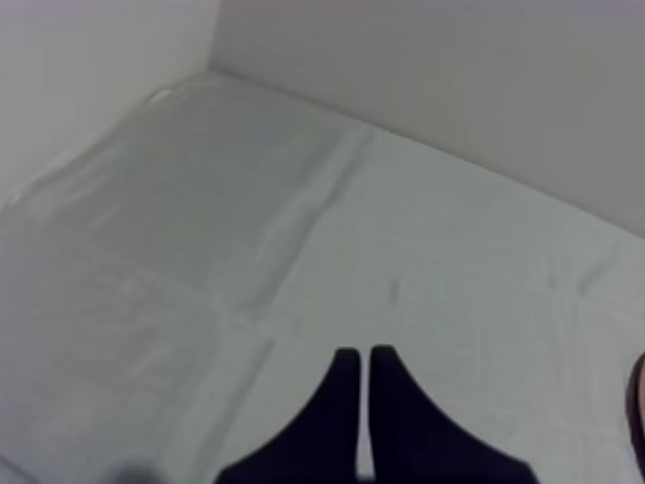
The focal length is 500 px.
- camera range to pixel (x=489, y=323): 15.4 inches
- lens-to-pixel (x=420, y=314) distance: 15.2 inches
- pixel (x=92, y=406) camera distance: 11.0 inches
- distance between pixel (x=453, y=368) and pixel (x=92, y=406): 10.0 inches
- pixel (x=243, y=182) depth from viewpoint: 18.7 inches
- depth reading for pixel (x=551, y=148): 21.8 inches
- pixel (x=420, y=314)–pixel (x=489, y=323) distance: 2.4 inches
